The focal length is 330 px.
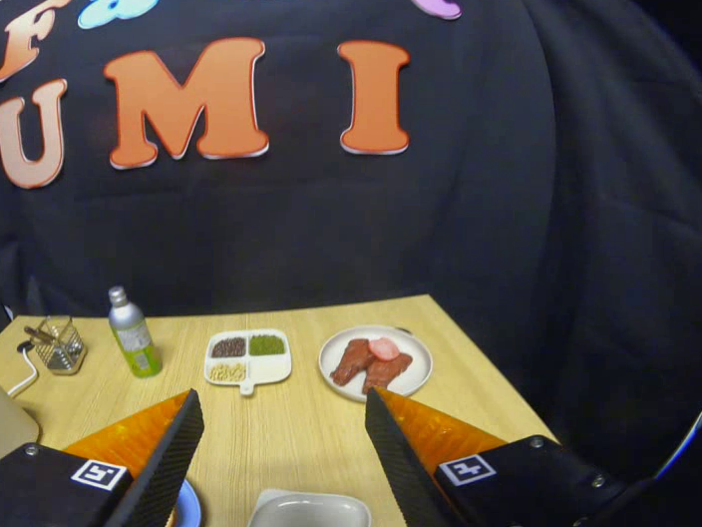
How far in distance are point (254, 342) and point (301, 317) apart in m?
0.150

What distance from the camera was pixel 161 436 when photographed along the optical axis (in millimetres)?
86

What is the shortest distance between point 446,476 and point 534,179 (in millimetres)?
902

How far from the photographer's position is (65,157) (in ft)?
1.676

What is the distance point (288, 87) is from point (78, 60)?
1.735ft

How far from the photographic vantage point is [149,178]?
0.596m

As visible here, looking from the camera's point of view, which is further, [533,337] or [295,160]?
[533,337]

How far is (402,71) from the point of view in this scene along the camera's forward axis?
60.3 centimetres

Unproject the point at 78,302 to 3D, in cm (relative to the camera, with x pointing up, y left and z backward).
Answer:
(-13.6, 77.5, -69.6)

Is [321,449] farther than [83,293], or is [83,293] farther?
[83,293]

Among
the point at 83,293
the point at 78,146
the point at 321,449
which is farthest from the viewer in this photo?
the point at 83,293

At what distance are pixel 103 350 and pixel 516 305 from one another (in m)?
1.117

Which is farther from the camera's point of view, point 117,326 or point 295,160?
point 295,160

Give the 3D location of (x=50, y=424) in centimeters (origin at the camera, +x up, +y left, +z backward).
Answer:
(-31.7, 47.0, -29.4)

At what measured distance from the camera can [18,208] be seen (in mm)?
527

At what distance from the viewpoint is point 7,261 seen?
1.911ft

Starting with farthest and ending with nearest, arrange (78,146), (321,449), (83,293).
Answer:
(83,293), (78,146), (321,449)

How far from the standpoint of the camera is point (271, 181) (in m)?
0.667

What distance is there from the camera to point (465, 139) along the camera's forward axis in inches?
27.59

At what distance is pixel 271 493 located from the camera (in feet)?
1.005

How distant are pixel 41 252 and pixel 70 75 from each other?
22.44 inches

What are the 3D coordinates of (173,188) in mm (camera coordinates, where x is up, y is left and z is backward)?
(194, 383, -622)

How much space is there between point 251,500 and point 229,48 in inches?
34.96
